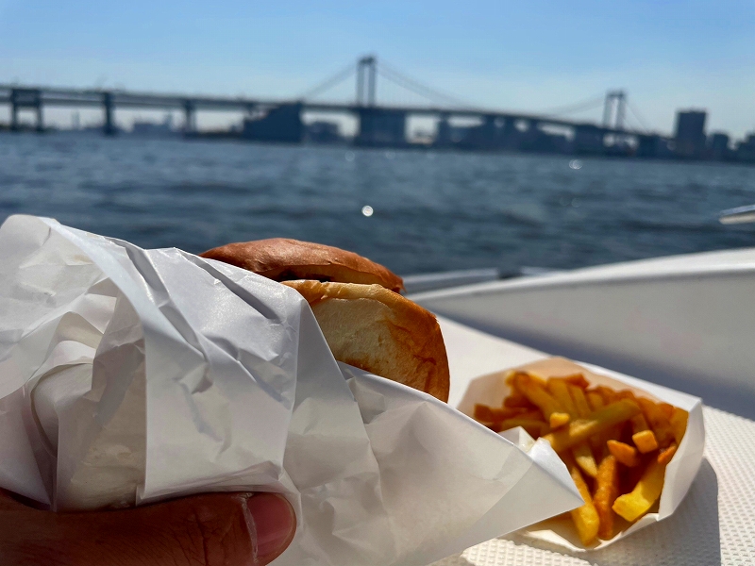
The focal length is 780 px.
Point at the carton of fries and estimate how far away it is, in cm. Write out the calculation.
Location: (598, 442)
Endpoints: (481, 376), (685, 493)
Size in pixels = √((685 - 481)² + (493 - 376)²) = 235 px
Physical size ≈ 10.4 cm
Distance = focal length · physical size / size in pixels = 780 · 10.4 / 235 = 34.5 cm
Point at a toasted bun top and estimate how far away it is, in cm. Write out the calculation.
Location: (304, 262)
Endpoints: (204, 253), (400, 277)
Size in pixels = √((400 - 204)² + (277 - 253)²) = 197 px
Physical size ≈ 7.3 cm
Distance = focal length · physical size / size in pixels = 780 · 7.3 / 197 = 28.9 cm
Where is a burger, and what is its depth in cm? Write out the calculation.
Location: (353, 309)
Endpoints: (230, 243), (449, 375)
Size in pixels = √((449 - 230)² + (375 - 243)²) = 256 px
Physical size ≈ 9.1 cm
Distance = focal length · physical size / size in pixels = 780 · 9.1 / 256 = 27.7 cm
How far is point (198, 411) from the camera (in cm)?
22.4
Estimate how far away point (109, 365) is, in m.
0.23
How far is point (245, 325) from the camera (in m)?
0.24
